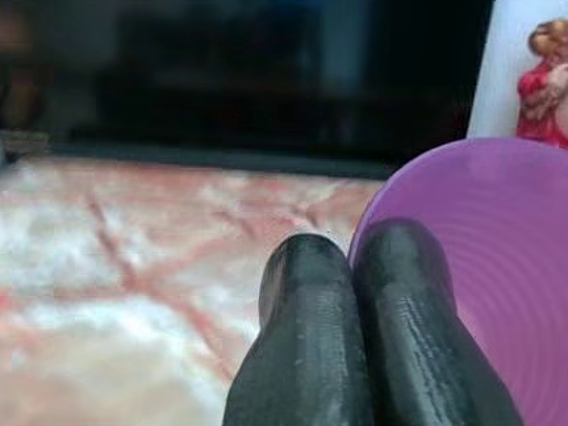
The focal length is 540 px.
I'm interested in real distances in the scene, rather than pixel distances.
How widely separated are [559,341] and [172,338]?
316mm

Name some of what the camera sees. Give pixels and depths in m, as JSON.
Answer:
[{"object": "cup", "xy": [555, 339], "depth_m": 0.132}]

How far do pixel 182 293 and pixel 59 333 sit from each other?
0.337 ft

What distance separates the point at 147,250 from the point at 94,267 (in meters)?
0.059

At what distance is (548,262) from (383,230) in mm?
59

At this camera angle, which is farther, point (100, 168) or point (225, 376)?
point (100, 168)

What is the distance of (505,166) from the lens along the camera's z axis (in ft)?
0.405

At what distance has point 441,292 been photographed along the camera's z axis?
80mm

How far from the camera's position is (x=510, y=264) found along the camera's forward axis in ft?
0.457

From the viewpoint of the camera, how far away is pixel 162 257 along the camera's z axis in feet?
1.746

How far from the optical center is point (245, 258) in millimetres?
541

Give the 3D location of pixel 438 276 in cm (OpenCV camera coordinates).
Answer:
(2.5, 1.1, 8.7)

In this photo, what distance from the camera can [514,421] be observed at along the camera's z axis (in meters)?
0.062

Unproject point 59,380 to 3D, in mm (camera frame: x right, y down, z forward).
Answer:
(-145, 109, 349)

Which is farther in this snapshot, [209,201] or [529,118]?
[529,118]

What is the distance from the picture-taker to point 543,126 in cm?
117.7

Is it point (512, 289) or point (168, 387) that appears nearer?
point (512, 289)

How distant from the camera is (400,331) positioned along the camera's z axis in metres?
0.068
